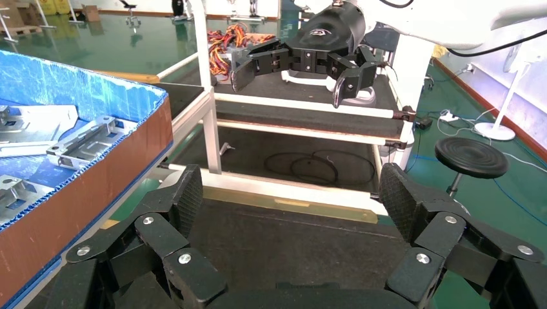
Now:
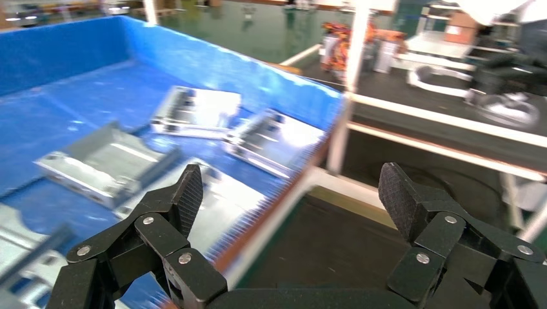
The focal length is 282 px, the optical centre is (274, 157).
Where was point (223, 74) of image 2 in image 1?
[52, 87]
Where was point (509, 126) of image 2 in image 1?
[359, 104]
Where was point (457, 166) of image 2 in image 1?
[341, 146]
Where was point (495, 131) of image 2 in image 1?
[349, 110]
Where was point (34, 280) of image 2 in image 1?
out of view
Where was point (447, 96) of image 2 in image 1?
[315, 87]
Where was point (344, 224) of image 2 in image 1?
[218, 214]
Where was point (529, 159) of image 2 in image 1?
[374, 129]
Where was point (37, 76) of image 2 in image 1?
out of view
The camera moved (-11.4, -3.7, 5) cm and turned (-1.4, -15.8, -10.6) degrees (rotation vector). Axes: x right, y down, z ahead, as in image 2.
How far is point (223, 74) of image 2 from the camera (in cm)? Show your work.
Same point in image 1: (52, 87)
Lens distortion: small
With the camera's turn undone = (52, 87) rotated by (1.4, 15.8, 10.6) degrees = (170, 63)
Disparity in x = 170 - 223 = -53 px
Pixels from centre = 170 - 274 = -104 px
Depth = (focal length × move right - pixels from centre × move ahead) / disparity = (282 × (-11.4) - (-104) × 5) / (-53) = (-3214.8 - (-520)) / (-53) = -2694.8 / (-53) = 50.8 cm
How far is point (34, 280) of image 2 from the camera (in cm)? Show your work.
Same point in image 1: out of view, so can't triangulate
Depth ≈ 23.9 cm
